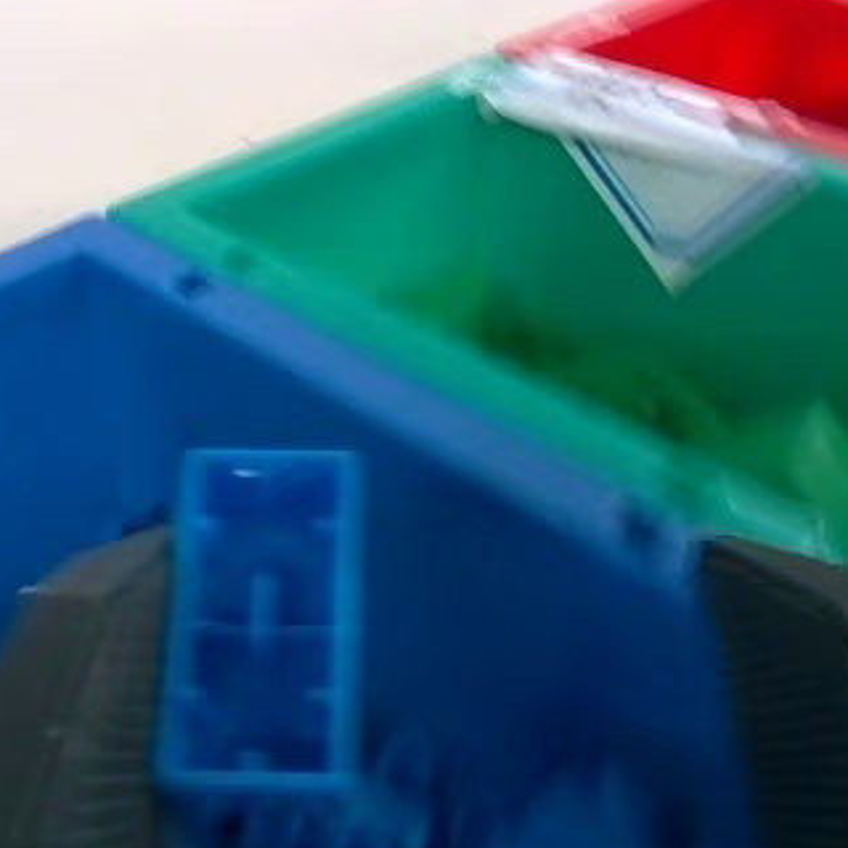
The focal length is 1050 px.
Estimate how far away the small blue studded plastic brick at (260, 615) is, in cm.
12.3
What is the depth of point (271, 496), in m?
0.127
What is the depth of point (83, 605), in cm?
7.8
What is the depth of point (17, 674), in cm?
7.1
